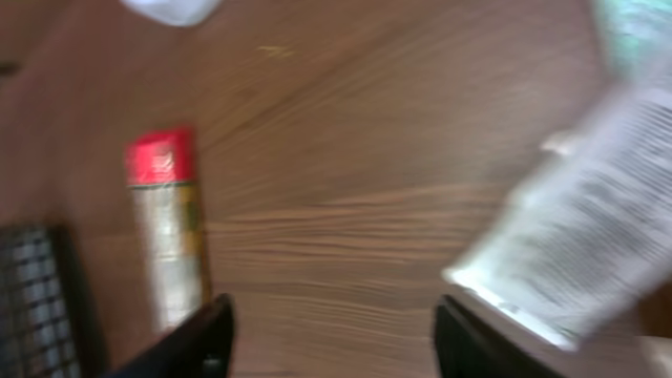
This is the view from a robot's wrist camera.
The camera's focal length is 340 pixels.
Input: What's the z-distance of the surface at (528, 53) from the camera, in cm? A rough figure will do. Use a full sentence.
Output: From the lens, the surface at (528, 53) is about 20 cm away.
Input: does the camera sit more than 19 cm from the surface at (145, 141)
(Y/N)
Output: Y
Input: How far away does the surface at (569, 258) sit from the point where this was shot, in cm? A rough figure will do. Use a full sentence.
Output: In this image, the depth of the surface at (569, 258) is roughly 20 cm.
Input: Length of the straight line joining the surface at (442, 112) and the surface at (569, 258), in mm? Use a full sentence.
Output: The real-world distance between the surface at (442, 112) and the surface at (569, 258) is approximately 117 mm.
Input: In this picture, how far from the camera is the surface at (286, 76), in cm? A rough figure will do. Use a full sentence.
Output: From the viewpoint of this photo, the surface at (286, 76) is 31 cm away.
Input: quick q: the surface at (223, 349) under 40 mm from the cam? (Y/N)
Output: N
